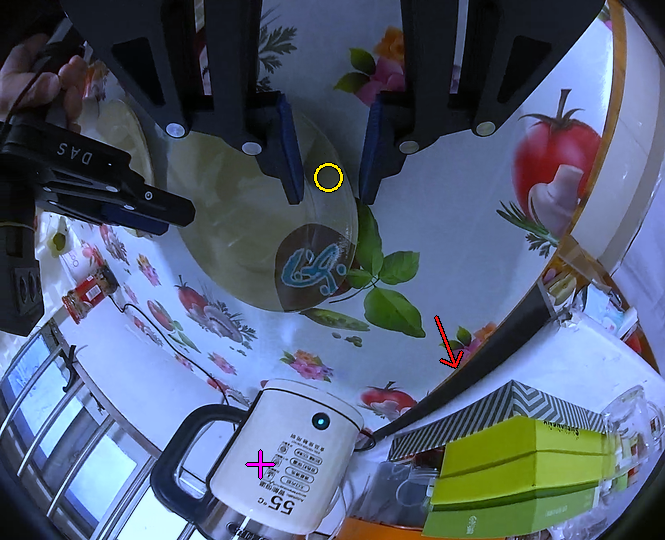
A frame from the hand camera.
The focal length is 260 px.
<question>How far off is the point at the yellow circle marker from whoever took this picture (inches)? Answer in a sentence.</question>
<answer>The depth is 4.7 inches.</answer>
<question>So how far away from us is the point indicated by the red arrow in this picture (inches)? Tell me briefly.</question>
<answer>6.9 inches.</answer>
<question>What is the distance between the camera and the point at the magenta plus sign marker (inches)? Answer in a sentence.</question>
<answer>It's about 7.5 inches away.</answer>
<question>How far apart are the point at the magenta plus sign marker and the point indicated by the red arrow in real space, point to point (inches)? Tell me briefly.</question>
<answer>Straight line: 8.3 inches.</answer>
